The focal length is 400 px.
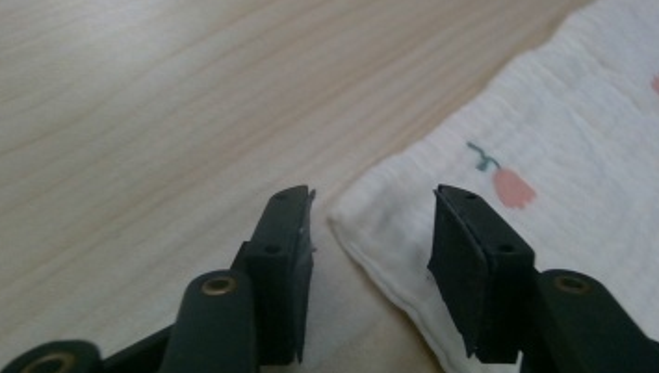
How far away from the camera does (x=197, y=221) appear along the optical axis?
0.114 m

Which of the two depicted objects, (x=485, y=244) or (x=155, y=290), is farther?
(x=155, y=290)

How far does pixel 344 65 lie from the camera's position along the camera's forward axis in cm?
15.3

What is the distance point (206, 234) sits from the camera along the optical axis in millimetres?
112

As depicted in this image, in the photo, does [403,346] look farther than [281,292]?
Yes

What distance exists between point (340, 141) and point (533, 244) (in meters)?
0.070

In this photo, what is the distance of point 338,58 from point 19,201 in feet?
0.366

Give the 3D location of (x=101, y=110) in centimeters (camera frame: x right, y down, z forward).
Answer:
(-7.2, -2.4, 12.7)

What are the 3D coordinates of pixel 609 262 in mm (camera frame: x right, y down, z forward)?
(90, 25, 127)

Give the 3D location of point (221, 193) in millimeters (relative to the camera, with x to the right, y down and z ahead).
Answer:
(-32, 2, 119)

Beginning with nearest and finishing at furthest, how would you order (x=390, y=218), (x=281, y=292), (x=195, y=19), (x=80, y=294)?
(x=281, y=292)
(x=80, y=294)
(x=390, y=218)
(x=195, y=19)

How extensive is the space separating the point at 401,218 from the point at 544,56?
11.0 centimetres

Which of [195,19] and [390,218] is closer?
[390,218]

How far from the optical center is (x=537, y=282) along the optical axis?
6.8 cm

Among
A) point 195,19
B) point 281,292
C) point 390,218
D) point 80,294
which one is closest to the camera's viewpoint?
point 281,292

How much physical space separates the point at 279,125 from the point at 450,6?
105 mm

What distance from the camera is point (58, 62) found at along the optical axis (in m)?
0.134

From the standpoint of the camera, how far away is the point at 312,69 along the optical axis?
0.149 metres

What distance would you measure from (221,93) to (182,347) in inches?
3.94

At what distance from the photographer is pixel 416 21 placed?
17.3 cm

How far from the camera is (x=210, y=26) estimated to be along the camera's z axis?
15.2 centimetres

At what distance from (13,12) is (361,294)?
0.500ft

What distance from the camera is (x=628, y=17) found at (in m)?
0.200
